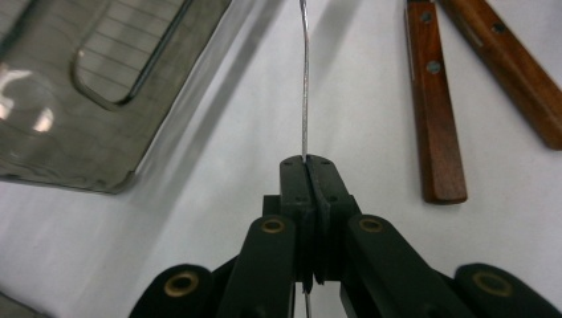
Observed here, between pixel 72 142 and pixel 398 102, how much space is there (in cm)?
13.4

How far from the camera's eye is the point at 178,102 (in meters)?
0.142

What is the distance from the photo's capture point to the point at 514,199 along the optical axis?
0.415 feet

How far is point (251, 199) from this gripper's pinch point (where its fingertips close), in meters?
0.031

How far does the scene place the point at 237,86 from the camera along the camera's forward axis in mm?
143

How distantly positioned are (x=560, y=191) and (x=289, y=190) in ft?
0.420

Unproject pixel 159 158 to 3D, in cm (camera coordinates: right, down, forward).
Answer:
(-5.8, 0.0, 13.6)

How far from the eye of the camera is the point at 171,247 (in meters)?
0.127

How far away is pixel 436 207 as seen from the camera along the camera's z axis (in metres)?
0.127

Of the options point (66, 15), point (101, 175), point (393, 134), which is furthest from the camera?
point (393, 134)

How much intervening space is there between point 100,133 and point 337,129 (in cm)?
9.8

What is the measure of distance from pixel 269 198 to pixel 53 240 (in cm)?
10.9

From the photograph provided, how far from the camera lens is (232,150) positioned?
13.6 cm

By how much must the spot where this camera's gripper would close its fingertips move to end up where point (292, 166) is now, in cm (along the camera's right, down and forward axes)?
(-0.6, -0.5, -1.3)

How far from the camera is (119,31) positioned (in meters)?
0.150

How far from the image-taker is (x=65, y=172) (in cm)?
9.6

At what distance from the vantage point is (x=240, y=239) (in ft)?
0.418

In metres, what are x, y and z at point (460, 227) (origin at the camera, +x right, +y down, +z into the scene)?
(0.079, 0.030, 0.125)

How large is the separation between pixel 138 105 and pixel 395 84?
4.62 inches

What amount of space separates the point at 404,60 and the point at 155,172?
133mm

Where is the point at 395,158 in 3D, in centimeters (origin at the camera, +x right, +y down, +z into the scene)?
(5.3, 0.0, 13.3)

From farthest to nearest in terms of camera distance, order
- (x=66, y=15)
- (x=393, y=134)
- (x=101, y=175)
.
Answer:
(x=393, y=134)
(x=101, y=175)
(x=66, y=15)

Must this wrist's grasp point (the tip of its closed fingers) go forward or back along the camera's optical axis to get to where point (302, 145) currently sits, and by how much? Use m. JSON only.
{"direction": "forward", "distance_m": 0.018}

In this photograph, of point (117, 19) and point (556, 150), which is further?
point (117, 19)

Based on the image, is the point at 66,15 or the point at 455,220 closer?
the point at 66,15

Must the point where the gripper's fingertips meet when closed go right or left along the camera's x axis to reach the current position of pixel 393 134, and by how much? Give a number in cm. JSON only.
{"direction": "right", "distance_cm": 4.3}

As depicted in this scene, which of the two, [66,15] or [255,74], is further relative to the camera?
[255,74]
